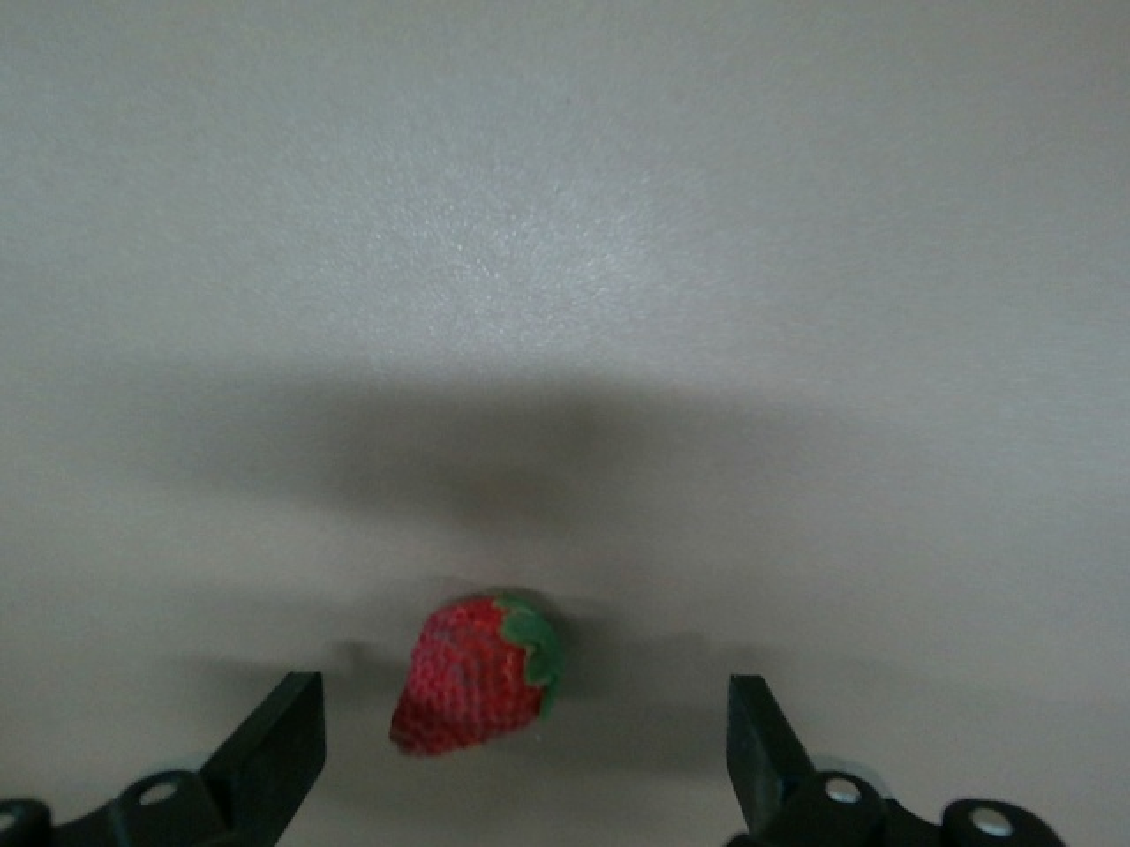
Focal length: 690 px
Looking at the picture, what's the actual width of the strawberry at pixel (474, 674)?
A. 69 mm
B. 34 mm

B

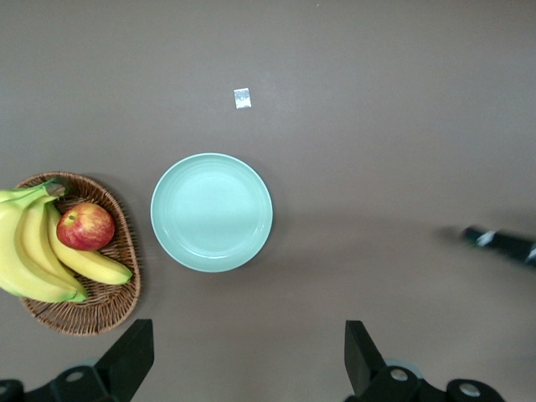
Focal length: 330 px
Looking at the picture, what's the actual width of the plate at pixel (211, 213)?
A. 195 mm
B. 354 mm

A

